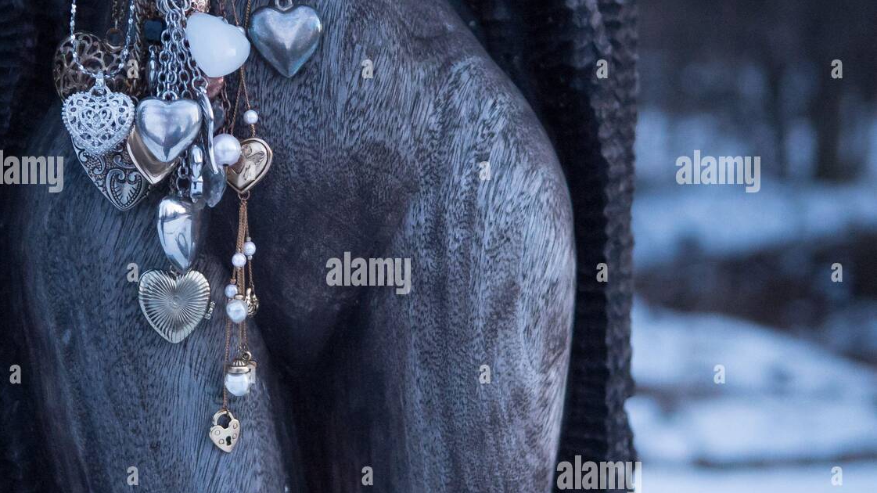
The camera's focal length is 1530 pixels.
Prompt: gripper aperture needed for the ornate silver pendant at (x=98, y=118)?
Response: 2.7 centimetres, roughly.

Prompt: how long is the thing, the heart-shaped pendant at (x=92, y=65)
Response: 3.6 centimetres.

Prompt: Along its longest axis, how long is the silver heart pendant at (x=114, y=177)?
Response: Around 3.5 centimetres long.

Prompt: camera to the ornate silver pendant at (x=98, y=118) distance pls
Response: Somewhere near 58.4 centimetres.

